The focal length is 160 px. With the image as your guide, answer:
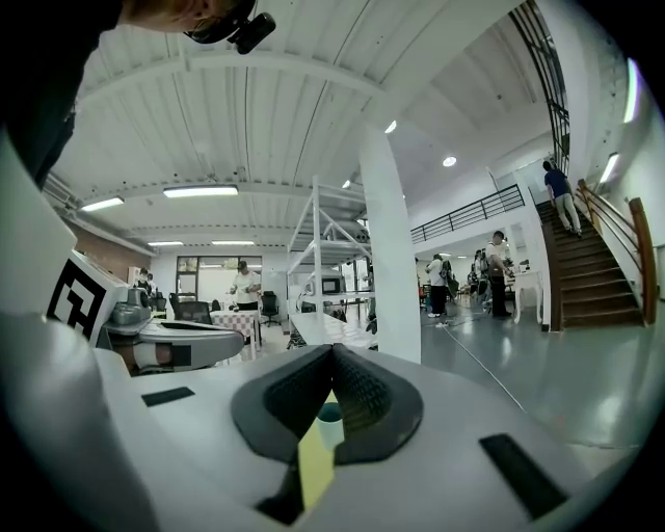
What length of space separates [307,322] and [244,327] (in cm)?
96.6

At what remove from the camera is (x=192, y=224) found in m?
3.28

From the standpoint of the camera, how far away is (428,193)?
585.9 centimetres

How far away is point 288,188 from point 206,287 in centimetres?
429.5

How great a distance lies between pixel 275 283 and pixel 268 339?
2.21 meters

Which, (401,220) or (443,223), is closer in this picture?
(401,220)

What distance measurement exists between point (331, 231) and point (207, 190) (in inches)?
76.84

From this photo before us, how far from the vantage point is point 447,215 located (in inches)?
207.06

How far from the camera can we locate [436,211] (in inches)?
223.39

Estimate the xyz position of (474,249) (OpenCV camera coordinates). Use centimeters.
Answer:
(541.1, -64.2, 481.0)

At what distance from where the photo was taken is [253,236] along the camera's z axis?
4.23m

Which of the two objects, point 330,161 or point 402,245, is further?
point 330,161

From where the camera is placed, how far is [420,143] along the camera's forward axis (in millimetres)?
3888

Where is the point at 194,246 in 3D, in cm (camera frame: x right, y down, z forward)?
(-460.9, -66.3, 423.0)

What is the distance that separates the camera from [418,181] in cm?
564.5

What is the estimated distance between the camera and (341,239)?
52.03 inches

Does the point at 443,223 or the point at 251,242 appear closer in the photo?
the point at 251,242
